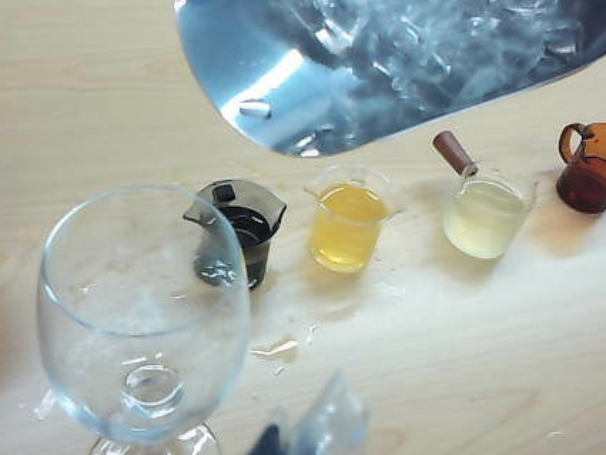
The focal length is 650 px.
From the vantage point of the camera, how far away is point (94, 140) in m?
0.532

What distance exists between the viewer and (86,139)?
0.532 m

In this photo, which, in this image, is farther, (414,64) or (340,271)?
(340,271)

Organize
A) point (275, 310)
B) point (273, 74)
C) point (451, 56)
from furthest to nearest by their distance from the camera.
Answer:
point (275, 310) → point (451, 56) → point (273, 74)

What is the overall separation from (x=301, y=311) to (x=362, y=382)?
2.57 inches

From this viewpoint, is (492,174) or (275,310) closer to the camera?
(275,310)

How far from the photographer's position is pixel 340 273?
1.583ft

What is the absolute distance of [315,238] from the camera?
0.475 meters

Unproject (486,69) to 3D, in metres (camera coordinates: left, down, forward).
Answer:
(-0.062, -0.053, 0.211)

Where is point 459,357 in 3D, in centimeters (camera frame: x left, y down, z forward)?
(-11.0, 9.1, 45.1)

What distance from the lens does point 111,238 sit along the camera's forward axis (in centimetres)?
24.1

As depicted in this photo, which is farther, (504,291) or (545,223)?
(545,223)

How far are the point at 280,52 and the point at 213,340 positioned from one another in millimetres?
109

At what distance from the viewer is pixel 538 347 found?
1.528 feet

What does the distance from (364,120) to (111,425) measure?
147mm

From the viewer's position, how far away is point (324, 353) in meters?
0.439

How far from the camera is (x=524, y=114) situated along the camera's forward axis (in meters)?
0.644

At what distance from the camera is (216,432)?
0.395 meters

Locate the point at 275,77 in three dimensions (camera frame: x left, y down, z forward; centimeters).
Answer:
(0.8, -4.4, 19.0)

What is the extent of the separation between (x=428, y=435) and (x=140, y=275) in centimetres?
24.3

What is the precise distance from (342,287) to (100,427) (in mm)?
252

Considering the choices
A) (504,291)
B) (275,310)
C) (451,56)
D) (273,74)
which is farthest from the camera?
(504,291)

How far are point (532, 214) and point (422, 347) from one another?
0.181 m
